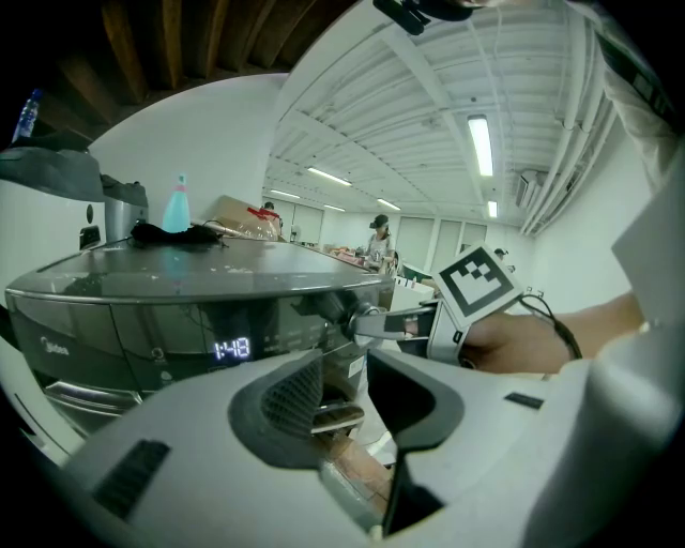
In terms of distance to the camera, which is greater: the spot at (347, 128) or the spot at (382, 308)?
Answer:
the spot at (347, 128)
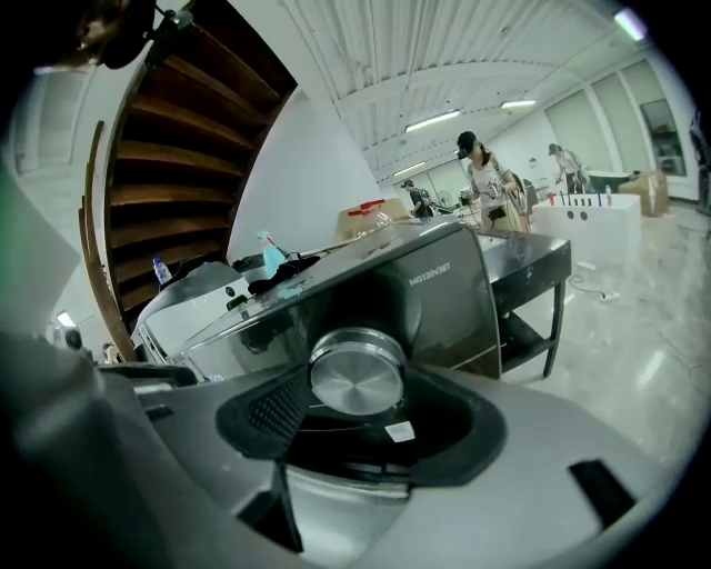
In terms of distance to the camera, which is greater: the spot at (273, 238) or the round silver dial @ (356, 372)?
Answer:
the spot at (273, 238)
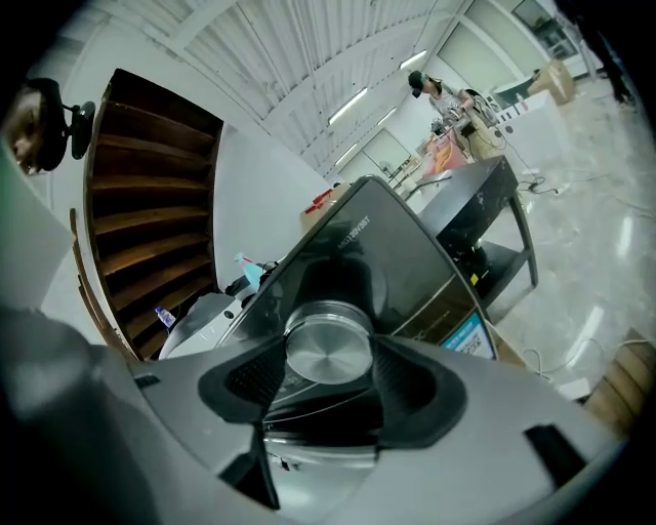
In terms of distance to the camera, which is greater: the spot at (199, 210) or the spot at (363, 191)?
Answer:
the spot at (199, 210)
